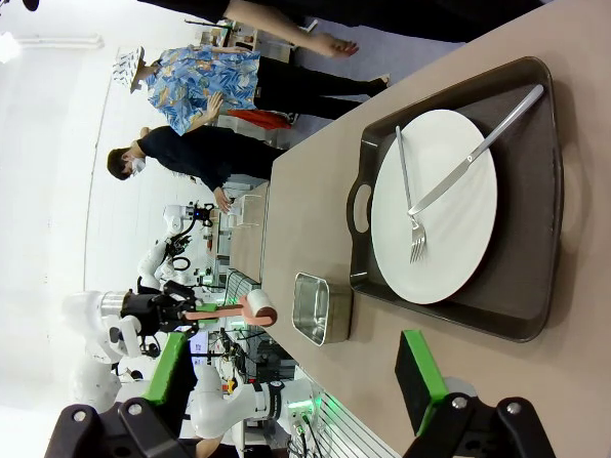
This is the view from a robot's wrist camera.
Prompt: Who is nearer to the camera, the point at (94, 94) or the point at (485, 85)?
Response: the point at (485, 85)

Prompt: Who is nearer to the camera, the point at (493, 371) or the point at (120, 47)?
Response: the point at (493, 371)

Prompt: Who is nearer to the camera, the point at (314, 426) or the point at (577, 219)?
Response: the point at (577, 219)

